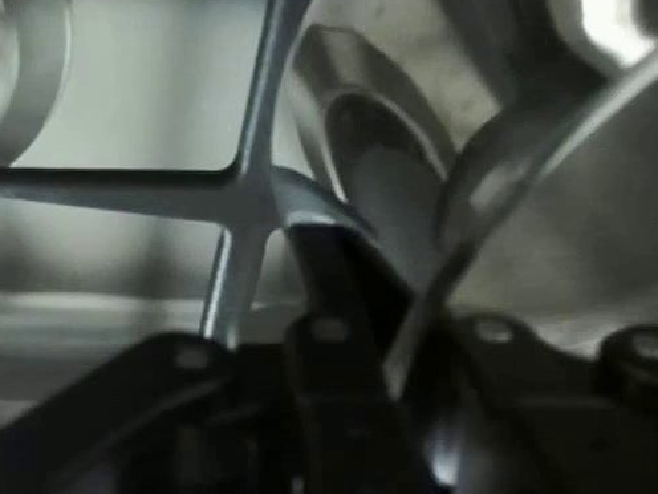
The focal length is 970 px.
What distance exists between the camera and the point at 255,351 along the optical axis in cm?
13.3

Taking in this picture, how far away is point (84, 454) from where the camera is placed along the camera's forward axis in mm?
100

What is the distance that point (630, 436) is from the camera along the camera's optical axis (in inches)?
4.18

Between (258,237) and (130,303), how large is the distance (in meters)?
0.124

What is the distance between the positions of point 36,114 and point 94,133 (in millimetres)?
23

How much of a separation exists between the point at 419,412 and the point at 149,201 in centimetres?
12.9

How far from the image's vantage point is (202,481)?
123 millimetres

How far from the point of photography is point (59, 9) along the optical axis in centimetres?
28.0

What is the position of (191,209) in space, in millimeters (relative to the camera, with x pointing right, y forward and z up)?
(-35, 247, 10)

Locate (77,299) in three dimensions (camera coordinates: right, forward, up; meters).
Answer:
(-0.095, 0.360, -0.020)

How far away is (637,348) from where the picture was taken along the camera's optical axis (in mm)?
130

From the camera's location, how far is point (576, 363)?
0.427ft

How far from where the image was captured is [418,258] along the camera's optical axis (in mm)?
147

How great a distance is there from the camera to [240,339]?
289 millimetres

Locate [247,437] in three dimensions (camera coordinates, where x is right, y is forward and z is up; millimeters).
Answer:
(-10, 124, -24)
